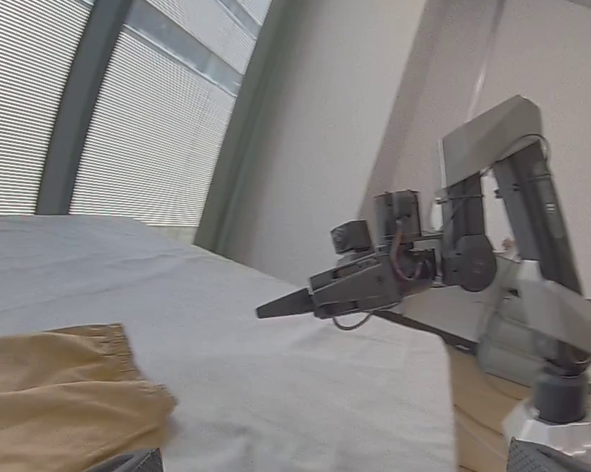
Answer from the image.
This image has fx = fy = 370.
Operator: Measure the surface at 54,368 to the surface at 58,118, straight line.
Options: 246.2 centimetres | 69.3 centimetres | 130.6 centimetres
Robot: 130.6 centimetres
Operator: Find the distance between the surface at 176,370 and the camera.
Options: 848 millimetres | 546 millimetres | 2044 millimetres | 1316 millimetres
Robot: 546 millimetres
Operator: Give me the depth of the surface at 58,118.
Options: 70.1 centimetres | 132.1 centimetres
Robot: 132.1 centimetres
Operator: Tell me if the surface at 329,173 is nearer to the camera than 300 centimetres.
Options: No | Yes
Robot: Yes
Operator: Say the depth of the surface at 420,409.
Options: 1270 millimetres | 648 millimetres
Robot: 648 millimetres
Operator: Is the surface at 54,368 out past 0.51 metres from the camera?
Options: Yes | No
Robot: No
